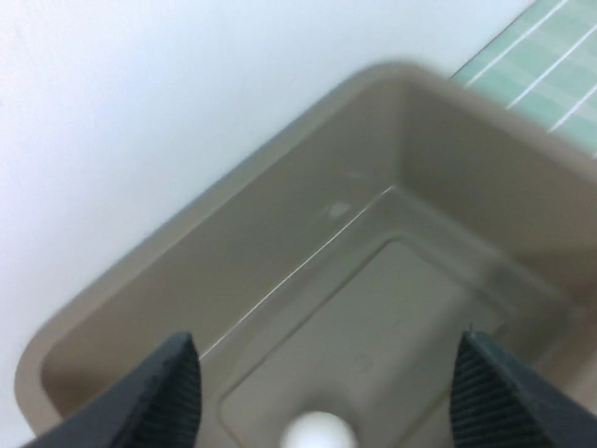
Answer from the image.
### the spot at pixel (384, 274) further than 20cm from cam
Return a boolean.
True

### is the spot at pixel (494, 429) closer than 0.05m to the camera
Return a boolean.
False

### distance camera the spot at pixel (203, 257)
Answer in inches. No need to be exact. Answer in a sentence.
The estimated depth of the spot at pixel (203, 257) from the camera is 13in.

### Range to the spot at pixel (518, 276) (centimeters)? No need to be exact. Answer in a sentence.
The estimated depth of the spot at pixel (518, 276) from the camera is 36cm.

